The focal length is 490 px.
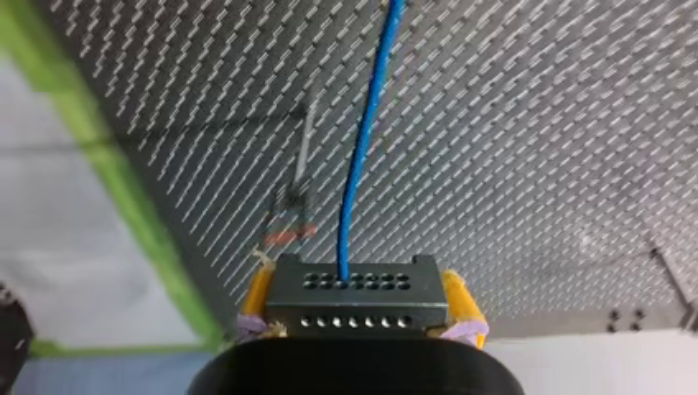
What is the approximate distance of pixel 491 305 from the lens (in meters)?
0.637

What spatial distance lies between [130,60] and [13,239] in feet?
1.137

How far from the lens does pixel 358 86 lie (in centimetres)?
43.1

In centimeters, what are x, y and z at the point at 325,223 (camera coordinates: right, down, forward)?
(-2.9, 1.3, 55.0)

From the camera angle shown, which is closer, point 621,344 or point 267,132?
point 267,132

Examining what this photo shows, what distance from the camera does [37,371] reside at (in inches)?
33.22

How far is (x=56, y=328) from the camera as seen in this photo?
2.458 ft

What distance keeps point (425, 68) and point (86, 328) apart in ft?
2.070

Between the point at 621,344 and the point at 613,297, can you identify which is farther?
the point at 621,344

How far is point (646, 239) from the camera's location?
541mm

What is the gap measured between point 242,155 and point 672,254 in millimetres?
481

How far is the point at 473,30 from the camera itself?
0.392 meters

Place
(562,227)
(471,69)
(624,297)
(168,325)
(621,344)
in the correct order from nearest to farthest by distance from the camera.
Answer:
1. (471,69)
2. (562,227)
3. (624,297)
4. (168,325)
5. (621,344)

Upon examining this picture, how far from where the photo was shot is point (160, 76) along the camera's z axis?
43.4 centimetres

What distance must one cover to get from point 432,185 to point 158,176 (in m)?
0.282

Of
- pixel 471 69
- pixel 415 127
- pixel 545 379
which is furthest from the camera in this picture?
pixel 545 379

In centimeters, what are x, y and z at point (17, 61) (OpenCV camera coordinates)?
(-29.2, -13.1, 43.3)

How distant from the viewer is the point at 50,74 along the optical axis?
1.442ft

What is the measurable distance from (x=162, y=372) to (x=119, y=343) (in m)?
0.114

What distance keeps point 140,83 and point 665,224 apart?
539 mm

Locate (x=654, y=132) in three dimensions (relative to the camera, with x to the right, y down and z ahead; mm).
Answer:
(273, -71, 448)

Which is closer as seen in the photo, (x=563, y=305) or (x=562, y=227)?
(x=562, y=227)

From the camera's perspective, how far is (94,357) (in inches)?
31.79
